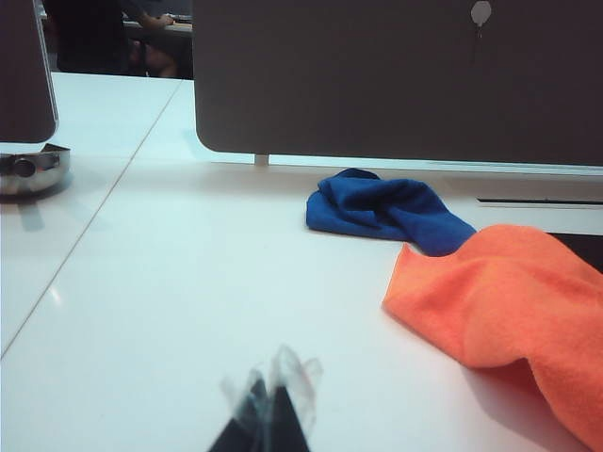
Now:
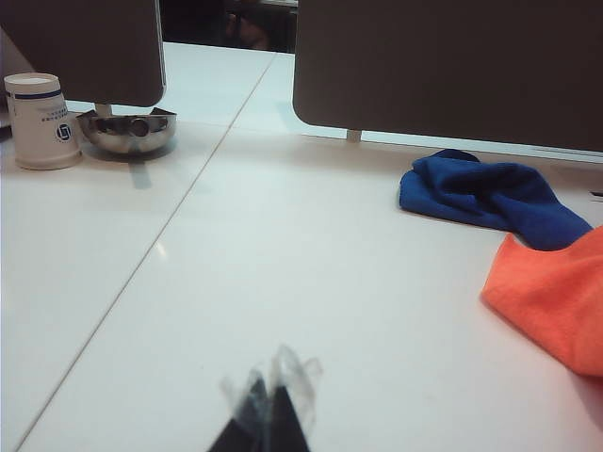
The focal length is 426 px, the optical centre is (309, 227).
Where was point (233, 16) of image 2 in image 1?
[137, 43]
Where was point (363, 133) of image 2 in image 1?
[270, 157]
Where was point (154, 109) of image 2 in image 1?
[46, 145]
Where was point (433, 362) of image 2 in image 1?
[340, 374]
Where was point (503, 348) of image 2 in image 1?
[403, 352]
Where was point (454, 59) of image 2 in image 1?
[347, 85]
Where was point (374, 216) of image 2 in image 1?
[283, 238]
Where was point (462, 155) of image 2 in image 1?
[362, 174]
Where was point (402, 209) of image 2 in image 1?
[310, 229]
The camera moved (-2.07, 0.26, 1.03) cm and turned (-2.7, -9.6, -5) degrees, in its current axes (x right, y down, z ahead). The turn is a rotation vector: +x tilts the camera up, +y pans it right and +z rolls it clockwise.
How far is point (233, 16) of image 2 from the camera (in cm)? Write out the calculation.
Match in image 1: (137, 43)
Lens distortion: small
Corrected for the turn = (137, 43) rotated by (2.7, 9.6, 5) degrees = (229, 17)
Disparity in x = 229 - 233 = -4 px, too small to triangulate
Estimated depth ≈ 327.6 cm
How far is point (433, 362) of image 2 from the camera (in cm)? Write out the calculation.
Match in image 1: (340, 374)
Lens distortion: small
Corrected for the turn = (340, 374) rotated by (2.7, 9.6, 5) degrees = (400, 360)
Disparity in x = 400 - 433 = -33 px
Pixels from centre = 400 - 309 = 91 px
Depth = (focal length × move right - pixels from centre × move ahead) / disparity = (426 × (-2.07) - 91 × 1.03) / (-33) = (-881.82 - 93.73) / (-33) = -975.55 / (-33) = 29.6 cm
